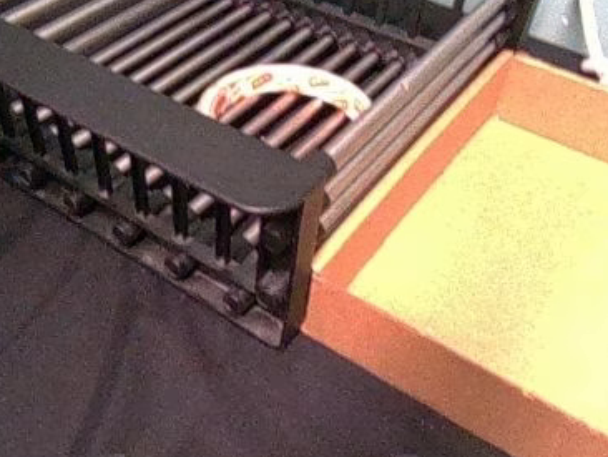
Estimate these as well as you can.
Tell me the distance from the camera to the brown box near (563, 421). 21.4 cm
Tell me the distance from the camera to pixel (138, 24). 41.8 cm
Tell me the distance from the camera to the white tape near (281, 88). 37.1 cm
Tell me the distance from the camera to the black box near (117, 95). 23.3 cm
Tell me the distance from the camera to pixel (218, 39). 42.8 cm
